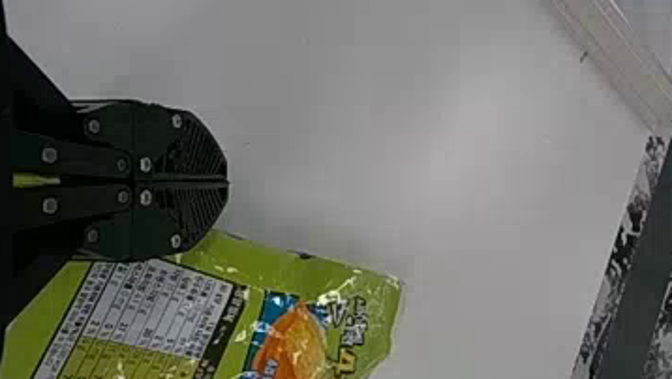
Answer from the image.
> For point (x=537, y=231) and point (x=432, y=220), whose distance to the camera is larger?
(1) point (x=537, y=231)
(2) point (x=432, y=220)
1
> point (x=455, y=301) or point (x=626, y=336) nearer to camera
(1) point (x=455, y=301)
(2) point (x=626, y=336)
1
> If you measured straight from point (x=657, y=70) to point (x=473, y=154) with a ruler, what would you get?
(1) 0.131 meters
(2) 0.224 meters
2
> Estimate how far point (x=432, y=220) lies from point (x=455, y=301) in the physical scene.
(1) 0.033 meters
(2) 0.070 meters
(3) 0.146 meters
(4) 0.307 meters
2
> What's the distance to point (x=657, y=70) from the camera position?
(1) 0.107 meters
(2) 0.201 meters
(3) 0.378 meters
3
